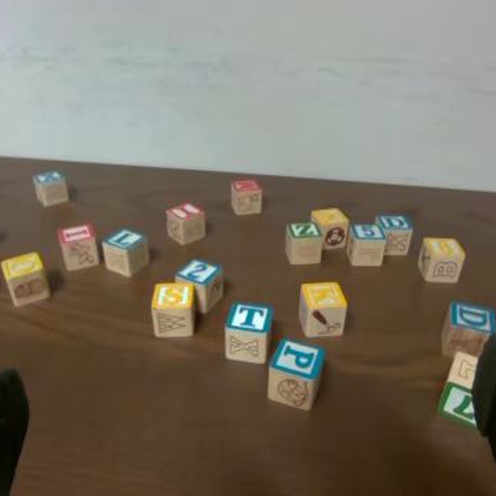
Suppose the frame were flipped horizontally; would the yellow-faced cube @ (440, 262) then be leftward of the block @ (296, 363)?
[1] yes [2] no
[1] yes
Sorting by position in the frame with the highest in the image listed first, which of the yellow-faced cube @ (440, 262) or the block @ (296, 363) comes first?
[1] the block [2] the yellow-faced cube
[2] the yellow-faced cube
